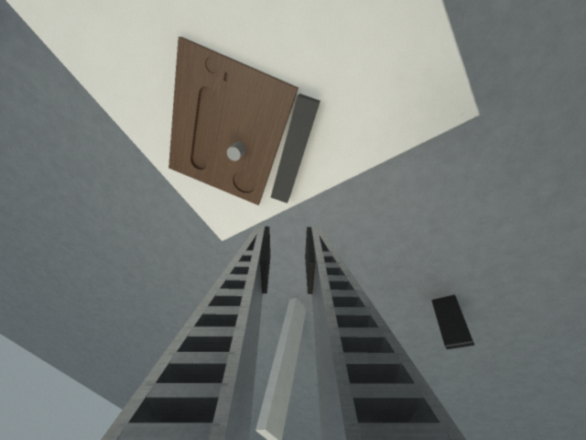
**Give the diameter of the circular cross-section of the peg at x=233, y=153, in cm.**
2.2

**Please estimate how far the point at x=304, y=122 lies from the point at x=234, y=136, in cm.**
12.0

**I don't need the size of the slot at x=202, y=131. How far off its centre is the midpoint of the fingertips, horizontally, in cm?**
22.2

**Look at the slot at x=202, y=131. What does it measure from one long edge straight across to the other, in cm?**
3.1

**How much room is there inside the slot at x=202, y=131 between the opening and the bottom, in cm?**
0.9

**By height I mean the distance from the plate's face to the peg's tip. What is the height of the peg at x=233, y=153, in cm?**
2.7

